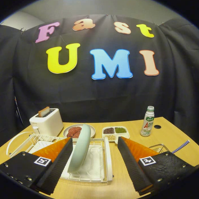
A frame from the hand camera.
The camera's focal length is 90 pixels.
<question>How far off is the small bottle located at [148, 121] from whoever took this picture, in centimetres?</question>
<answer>~43.6 centimetres</answer>
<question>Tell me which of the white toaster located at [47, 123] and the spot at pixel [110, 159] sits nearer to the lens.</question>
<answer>the spot at pixel [110, 159]</answer>
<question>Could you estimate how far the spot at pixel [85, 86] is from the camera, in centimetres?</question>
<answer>~76.5 centimetres</answer>
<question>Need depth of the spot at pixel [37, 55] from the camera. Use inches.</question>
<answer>~27.0 inches</answer>
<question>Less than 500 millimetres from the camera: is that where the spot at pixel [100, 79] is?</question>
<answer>no</answer>
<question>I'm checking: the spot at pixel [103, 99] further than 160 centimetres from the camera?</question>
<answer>no</answer>
